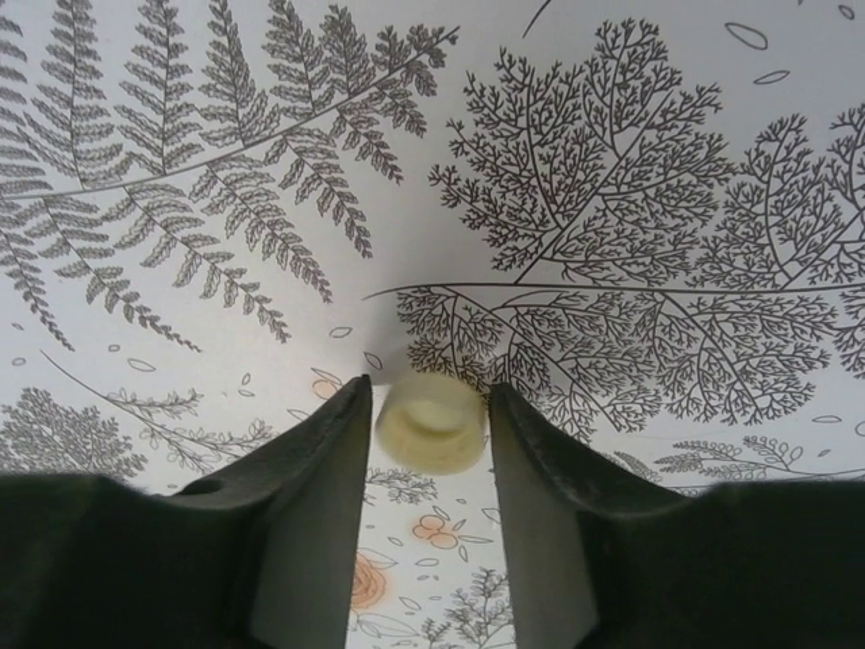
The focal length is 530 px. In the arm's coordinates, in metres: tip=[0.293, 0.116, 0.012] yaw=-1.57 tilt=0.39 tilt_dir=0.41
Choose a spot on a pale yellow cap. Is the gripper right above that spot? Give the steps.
Pale yellow cap: at (430, 422)
Where the gripper would land: (428, 390)
Error right in the image ≈ 0.001 m
Error up in the image ≈ -0.006 m
Image right, in the arm's axes = (cos(yaw), sin(yaw)) = (cos(-1.57), sin(-1.57)) = (0.001, -1.000)
Image up, in the arm's axes = (-sin(yaw), cos(yaw)) = (1.000, 0.001)
Move = error right * image right + error up * image up = 0.001 * (0.001, -1.000) + (-0.006) * (1.000, 0.001) = (-0.006, -0.001) m
Goal = tip + move = (0.293, 0.116) + (-0.006, -0.001) = (0.287, 0.115) m
Distance to move = sqrt((-0.006)^2 + (-0.001)^2) = 0.006 m
Lined up (within 0.02 m)? 0.006 < 0.02, so yes
